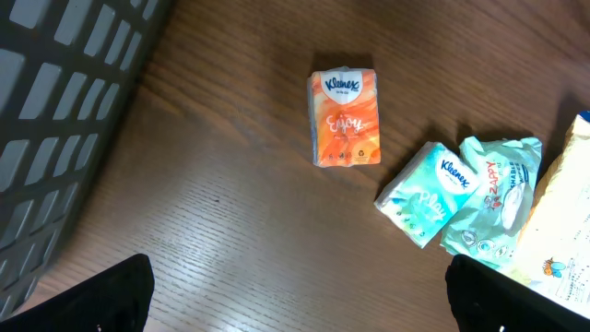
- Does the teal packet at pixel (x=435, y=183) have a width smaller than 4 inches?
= yes
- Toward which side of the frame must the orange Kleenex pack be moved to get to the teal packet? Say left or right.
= right
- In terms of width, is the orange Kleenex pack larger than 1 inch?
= yes
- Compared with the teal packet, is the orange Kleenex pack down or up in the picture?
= up
